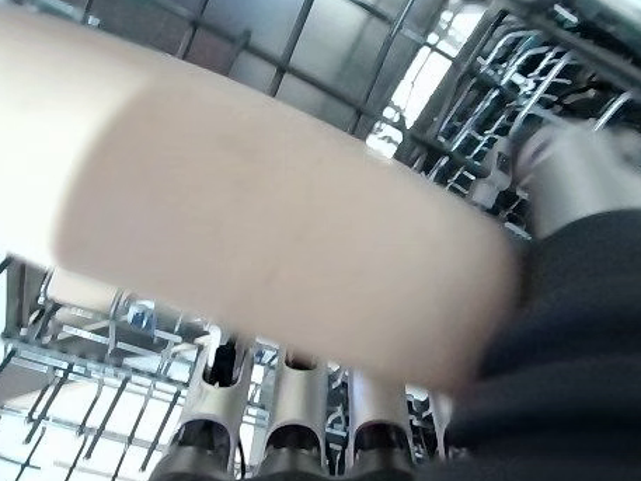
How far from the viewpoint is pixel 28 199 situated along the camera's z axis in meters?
0.069

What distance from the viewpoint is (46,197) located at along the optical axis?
0.069 metres

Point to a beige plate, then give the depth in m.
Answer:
[257,243], 0.074 m

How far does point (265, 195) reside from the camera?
0.245 ft

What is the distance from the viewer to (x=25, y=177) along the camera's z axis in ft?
0.226
